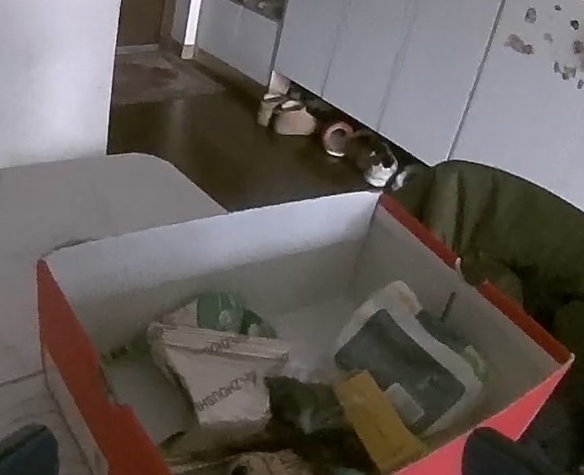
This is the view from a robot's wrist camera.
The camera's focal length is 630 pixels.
Prompt: The point at (73, 164) or the point at (318, 47): which one is nearer the camera?
Response: point at (73, 164)

Prompt: Length of the straight line joining the point at (242, 335) and the point at (395, 224) in m? Roughly is fine. Number only.
Response: 0.15

Prompt: Let me know the depth of the point at (512, 49). I need it in m. Roughly is fine. Number only.
Response: 1.83

Prompt: Estimate the distance between the camera and the point at (242, 335). I need it in m. Roughly is fine. Number only.
Response: 0.43

Prompt: What depth does the camera see the point at (445, 238) at in m? Roughly is fine. Number only.
Response: 0.81

Prompt: distance the point at (73, 164) and the point at (445, 238)
I need it in m. Roughly is fine. Number only.
Response: 0.47

